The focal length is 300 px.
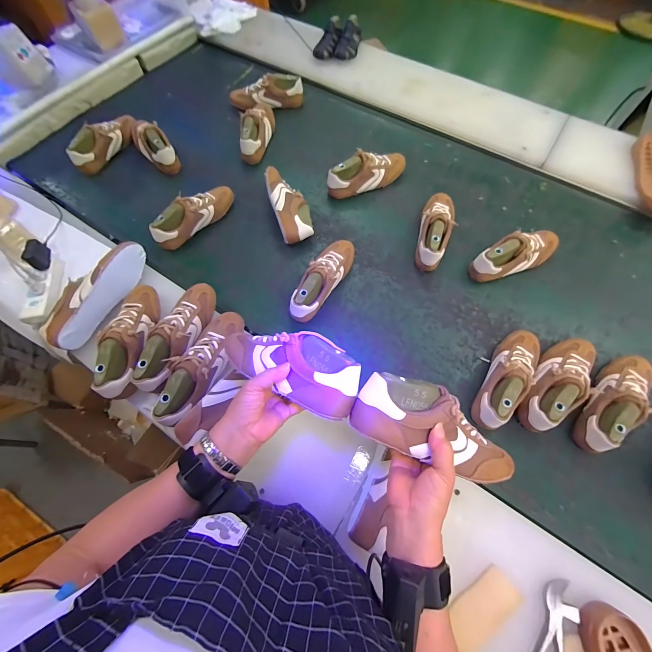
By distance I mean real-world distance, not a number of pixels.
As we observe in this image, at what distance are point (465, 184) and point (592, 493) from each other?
78.9 cm

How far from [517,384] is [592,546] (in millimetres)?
294

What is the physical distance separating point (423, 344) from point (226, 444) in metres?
0.484

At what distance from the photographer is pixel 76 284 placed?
2.014 ft

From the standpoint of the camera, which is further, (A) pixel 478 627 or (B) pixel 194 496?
(A) pixel 478 627

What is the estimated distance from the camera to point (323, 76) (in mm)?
1036

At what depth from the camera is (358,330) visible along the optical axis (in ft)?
2.274

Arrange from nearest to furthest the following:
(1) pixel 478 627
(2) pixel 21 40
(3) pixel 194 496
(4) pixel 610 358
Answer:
(3) pixel 194 496, (1) pixel 478 627, (4) pixel 610 358, (2) pixel 21 40

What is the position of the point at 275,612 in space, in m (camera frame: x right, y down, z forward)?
(-0.038, 0.212, 0.222)

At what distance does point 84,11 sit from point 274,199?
3.227 feet

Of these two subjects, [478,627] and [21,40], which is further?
[21,40]

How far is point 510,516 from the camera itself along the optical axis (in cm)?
49.5

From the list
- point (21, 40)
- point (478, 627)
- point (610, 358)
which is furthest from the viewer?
point (21, 40)

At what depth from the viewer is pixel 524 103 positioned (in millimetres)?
933

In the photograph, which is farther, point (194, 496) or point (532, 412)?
point (532, 412)

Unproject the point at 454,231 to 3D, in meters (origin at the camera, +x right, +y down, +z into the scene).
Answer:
(0.342, -0.251, 0.796)

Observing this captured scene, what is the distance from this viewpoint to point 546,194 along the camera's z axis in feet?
2.786

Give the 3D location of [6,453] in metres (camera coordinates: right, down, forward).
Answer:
(-1.352, 0.539, 1.270)

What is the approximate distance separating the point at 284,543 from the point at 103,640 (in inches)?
5.67

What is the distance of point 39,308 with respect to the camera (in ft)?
2.126

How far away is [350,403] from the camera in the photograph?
37.6 centimetres

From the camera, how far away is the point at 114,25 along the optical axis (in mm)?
1025

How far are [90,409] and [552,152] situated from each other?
183.9 cm
